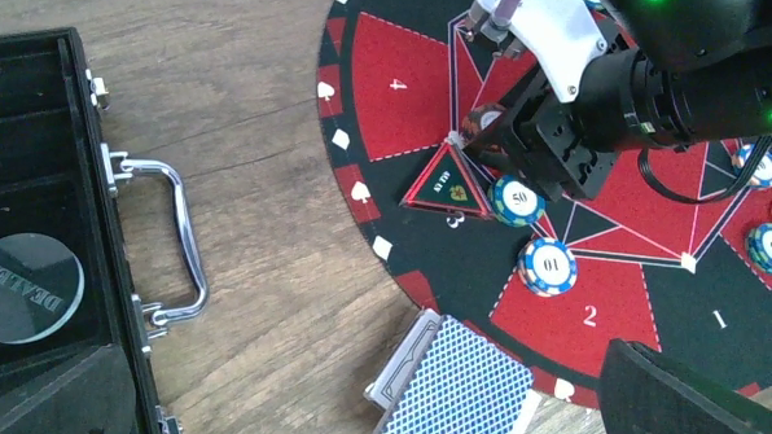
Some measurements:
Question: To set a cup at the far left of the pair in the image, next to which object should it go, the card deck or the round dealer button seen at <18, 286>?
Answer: the round dealer button

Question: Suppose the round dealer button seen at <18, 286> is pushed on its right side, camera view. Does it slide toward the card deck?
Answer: no

